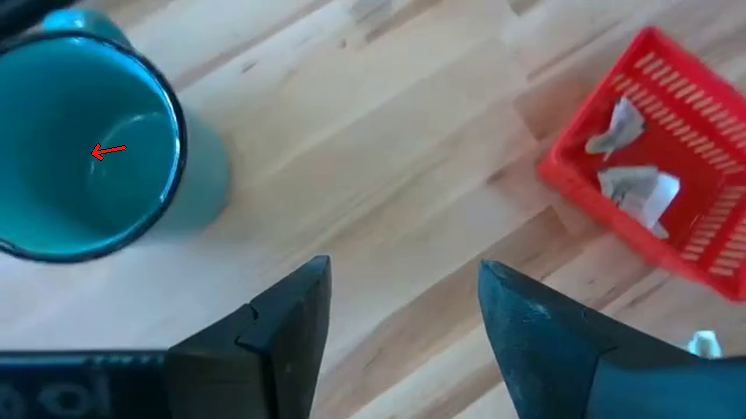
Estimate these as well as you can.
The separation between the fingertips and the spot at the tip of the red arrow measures 0.254 m.
